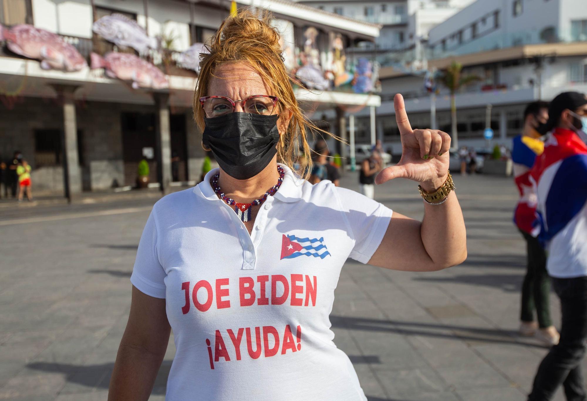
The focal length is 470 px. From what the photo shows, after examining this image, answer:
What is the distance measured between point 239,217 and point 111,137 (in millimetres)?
21741

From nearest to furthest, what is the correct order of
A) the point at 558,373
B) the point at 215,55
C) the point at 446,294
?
the point at 215,55
the point at 558,373
the point at 446,294

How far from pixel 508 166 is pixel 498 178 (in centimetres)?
136

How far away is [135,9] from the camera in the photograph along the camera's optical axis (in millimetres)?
19438

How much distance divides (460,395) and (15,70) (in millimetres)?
15336

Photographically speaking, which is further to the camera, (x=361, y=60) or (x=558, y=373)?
(x=361, y=60)

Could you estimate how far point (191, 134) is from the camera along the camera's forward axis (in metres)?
24.7

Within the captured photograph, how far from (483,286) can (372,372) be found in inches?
114

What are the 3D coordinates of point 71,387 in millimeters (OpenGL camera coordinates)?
(-1685, -1418, -3578)

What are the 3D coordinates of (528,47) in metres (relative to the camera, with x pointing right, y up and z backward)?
(19.89, 12.93, -39.97)

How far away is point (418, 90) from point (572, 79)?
14.0m

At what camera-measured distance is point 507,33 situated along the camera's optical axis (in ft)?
138

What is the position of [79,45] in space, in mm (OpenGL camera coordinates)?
(-7469, 5419, -16469)

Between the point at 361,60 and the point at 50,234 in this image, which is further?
the point at 361,60

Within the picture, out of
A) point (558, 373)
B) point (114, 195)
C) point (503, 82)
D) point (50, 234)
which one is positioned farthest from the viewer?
point (503, 82)

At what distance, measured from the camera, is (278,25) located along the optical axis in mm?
2025

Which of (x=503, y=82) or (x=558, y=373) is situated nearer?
(x=558, y=373)

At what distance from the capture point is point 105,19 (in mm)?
15977

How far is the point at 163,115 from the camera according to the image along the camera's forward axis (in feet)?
63.8

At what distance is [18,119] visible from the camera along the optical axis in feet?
61.8

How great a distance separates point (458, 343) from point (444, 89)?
47126 millimetres

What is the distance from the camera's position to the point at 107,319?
504 centimetres

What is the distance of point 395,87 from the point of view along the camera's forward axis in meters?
52.1
